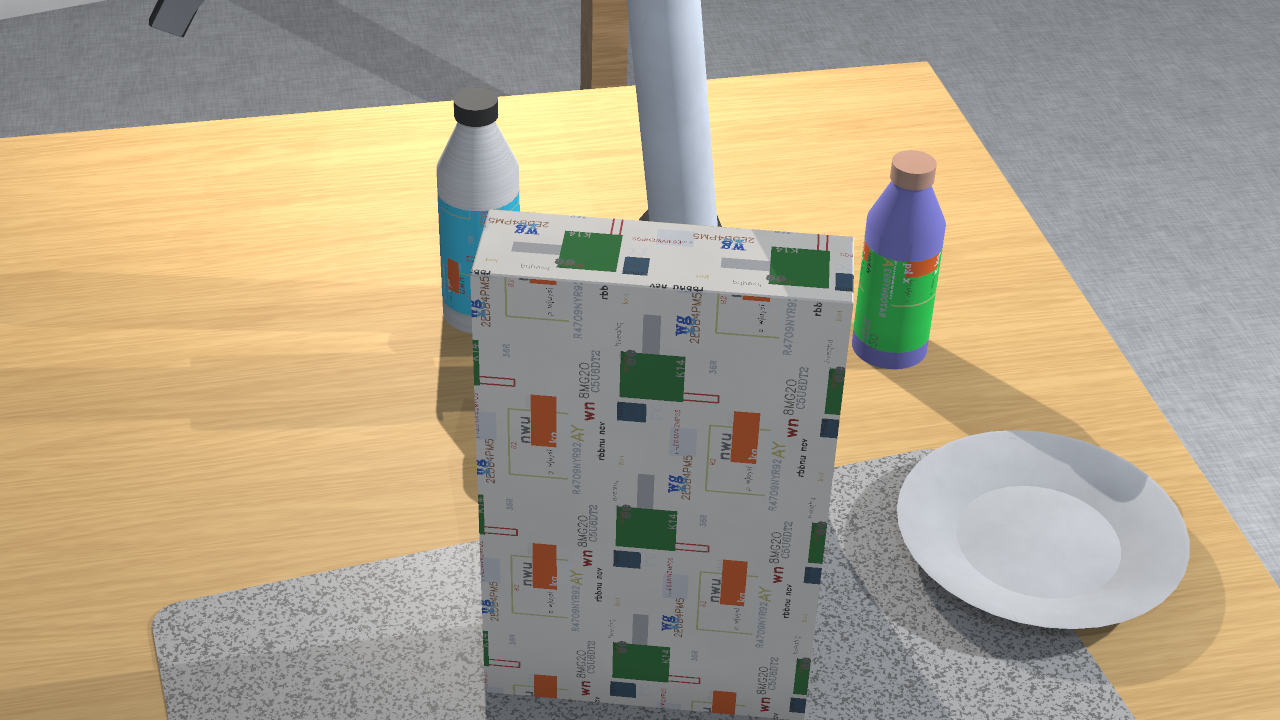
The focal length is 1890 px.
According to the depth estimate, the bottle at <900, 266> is 1.29 m from the camera.
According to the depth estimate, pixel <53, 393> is 1.30 m from the camera.
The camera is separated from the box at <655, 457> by 0.97 m.
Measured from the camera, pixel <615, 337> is 0.93 m away.
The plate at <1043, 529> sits 1.21 m from the camera.
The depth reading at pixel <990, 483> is 1.24 m.
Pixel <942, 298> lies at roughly 1.42 m from the camera.
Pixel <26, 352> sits 1.34 m from the camera.
